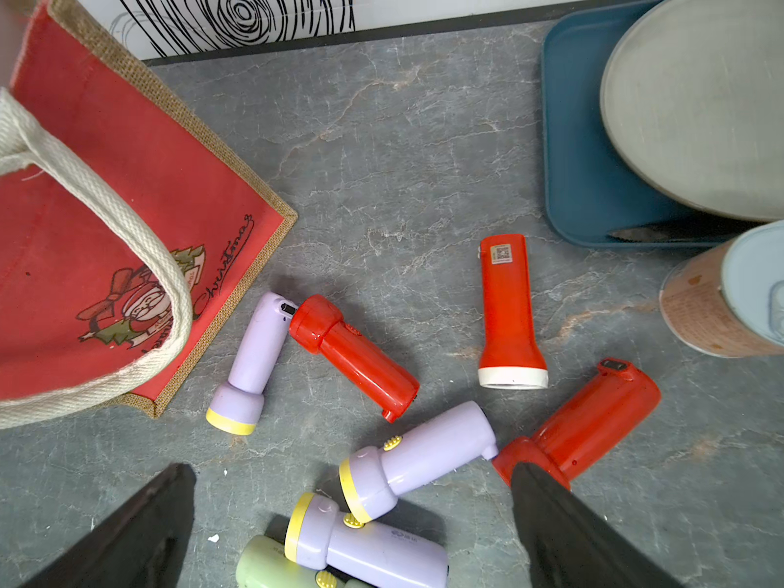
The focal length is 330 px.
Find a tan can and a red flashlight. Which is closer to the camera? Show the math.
Tan can: pixel (744, 299), depth ~ 20.0 cm
Red flashlight: pixel (320, 329), depth ~ 28.4 cm
Compare the depths: 20.0 < 28.4
Closer to the camera: tan can
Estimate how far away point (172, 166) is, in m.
0.22
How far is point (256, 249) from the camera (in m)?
0.35
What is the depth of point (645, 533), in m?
0.23
